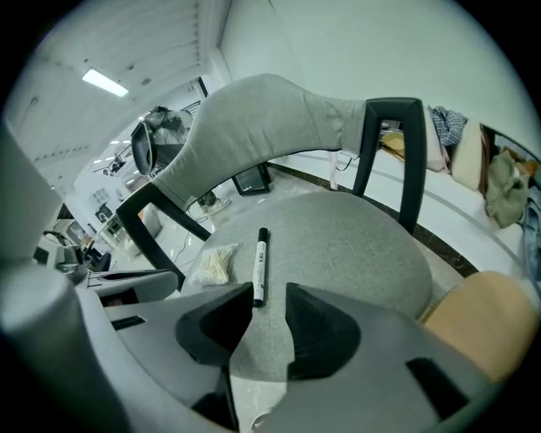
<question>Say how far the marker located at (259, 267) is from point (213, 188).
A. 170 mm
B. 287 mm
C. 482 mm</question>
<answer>B</answer>
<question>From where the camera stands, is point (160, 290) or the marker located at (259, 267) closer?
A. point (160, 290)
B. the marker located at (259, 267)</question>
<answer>A</answer>
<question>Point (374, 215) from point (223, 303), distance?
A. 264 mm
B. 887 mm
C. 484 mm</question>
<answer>A</answer>
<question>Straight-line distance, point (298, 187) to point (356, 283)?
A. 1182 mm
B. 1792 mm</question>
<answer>A</answer>
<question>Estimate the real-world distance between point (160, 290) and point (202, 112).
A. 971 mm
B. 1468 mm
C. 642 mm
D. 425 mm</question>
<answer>D</answer>
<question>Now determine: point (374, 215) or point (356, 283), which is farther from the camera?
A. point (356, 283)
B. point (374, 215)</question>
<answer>B</answer>
